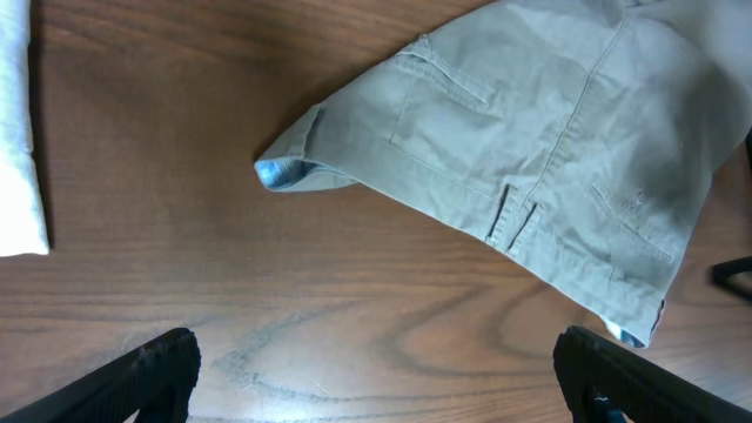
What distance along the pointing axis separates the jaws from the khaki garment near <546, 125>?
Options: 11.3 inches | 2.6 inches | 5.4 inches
11.3 inches

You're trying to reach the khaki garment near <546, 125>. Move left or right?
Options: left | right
right

